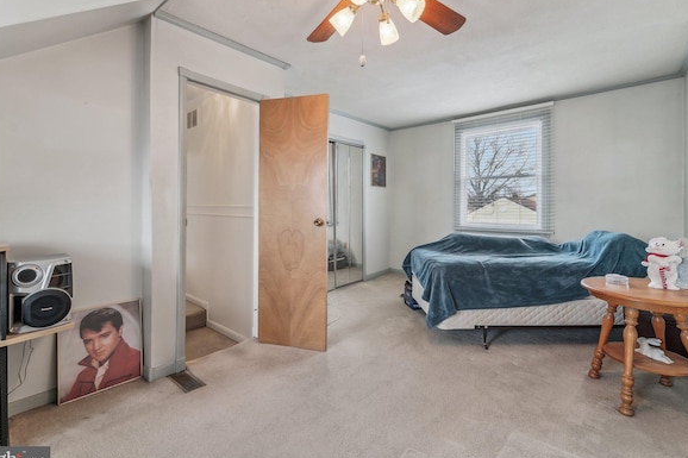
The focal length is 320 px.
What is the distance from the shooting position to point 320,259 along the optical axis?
2.59m

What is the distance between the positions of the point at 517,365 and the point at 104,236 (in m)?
2.95

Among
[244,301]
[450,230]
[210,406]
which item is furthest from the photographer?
[450,230]

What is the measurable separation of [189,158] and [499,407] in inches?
147

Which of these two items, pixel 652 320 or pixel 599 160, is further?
pixel 599 160

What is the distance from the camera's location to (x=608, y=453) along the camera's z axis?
4.96ft

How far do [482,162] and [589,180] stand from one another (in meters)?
1.26

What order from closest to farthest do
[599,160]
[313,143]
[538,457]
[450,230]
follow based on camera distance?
[538,457] < [313,143] < [599,160] < [450,230]

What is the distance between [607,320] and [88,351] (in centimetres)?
330

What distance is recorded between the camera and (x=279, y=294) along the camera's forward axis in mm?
2703

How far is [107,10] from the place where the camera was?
1768mm

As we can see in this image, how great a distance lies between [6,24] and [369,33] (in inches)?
79.1

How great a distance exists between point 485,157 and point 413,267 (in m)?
2.10

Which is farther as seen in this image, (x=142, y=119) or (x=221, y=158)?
(x=221, y=158)

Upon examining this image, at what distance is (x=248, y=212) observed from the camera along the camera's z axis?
292 centimetres

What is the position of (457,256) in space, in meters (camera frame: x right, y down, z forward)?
(1.13, 0.27, 3.23)

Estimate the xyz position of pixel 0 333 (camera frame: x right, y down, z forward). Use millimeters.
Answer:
(-1558, 474, 1513)

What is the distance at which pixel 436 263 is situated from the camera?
281 centimetres

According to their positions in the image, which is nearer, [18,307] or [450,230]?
[18,307]

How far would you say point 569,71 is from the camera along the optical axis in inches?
120

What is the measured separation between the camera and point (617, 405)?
1865 millimetres

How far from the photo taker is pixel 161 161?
7.15 feet

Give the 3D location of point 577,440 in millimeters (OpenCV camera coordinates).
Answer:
(1140, 1030, 1597)
